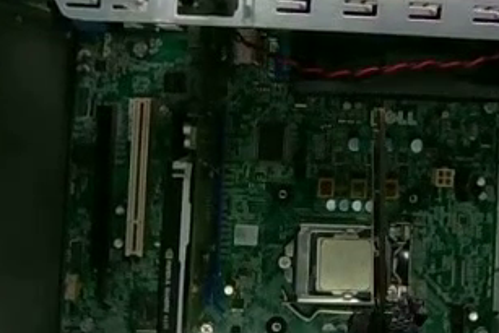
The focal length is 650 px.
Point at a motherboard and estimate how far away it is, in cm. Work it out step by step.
Location: (220, 249)
Edges: (66, 237), (494, 260)
Apparent size = sqrt((494 - 66)^2 + (260 - 237)^2) = 429 px
Actual size: about 24.3 cm
Depth = focal length * actual size / apparent size = 650 * 24.3 / 429 = 36.8 cm
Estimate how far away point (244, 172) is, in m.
0.37
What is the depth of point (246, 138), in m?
0.37
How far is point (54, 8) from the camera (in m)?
0.23
